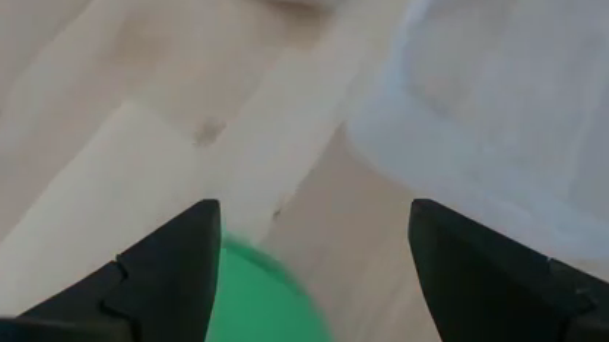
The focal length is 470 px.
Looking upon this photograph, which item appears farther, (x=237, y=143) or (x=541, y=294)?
(x=237, y=143)

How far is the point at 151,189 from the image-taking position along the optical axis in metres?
0.21

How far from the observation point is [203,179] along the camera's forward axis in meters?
0.22

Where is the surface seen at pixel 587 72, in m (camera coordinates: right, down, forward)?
(0.168, -0.059, 0.286)

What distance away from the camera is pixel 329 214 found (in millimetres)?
230

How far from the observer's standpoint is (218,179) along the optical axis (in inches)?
8.74

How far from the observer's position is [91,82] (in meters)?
0.22

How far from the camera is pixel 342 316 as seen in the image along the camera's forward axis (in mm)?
221

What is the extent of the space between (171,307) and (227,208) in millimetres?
150

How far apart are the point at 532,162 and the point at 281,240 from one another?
145mm

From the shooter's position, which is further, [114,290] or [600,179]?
[600,179]

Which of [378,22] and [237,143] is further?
[378,22]

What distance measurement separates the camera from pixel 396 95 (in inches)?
10.00

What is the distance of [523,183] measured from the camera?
0.848 feet

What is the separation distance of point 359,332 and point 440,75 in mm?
142

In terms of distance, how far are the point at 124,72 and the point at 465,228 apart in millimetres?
186

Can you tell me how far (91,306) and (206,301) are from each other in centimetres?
3.5

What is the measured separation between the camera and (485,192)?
0.25 meters

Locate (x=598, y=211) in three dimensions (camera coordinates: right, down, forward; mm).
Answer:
(157, 21, 264)

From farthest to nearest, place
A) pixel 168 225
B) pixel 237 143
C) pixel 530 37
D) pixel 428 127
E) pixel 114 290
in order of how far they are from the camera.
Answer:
pixel 530 37, pixel 428 127, pixel 237 143, pixel 168 225, pixel 114 290

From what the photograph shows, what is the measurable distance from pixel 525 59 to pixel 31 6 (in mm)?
270

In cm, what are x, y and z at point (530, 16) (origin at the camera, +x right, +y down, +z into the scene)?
(13.6, -9.3, 28.7)

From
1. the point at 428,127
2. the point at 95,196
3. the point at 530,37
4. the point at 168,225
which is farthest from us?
the point at 530,37
